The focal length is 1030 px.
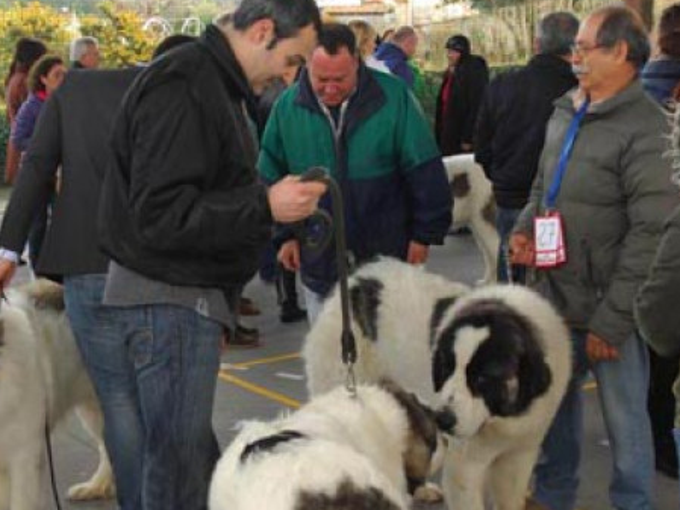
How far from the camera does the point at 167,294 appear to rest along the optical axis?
287 cm

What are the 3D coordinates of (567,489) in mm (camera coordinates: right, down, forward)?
(913, 944, 4159)

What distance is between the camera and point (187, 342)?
9.67 feet

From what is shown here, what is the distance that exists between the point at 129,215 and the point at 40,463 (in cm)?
162

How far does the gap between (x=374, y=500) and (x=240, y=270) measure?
0.77 m

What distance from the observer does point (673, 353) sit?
2.51 meters

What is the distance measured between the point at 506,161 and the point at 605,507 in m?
2.35

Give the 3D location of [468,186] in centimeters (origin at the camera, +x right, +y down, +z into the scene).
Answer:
(109, -58, 871)

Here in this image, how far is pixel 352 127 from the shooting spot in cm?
439

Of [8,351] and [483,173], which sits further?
[483,173]

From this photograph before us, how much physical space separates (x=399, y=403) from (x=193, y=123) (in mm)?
1146

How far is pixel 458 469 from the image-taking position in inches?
151

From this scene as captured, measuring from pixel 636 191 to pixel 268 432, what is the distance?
1560 mm

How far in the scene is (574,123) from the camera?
372cm

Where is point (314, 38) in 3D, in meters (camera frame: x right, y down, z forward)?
(-0.07, -0.58, 2.77)

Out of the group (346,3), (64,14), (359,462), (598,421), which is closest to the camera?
(359,462)

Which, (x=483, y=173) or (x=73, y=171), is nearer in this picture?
(x=73, y=171)

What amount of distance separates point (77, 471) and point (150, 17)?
1490 centimetres

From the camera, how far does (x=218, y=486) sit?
280 cm

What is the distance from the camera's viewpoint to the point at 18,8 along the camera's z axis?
1676cm

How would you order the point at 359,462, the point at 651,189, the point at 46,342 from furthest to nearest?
the point at 46,342, the point at 651,189, the point at 359,462

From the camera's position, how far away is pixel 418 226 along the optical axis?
463 cm

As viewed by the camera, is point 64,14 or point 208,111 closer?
point 208,111
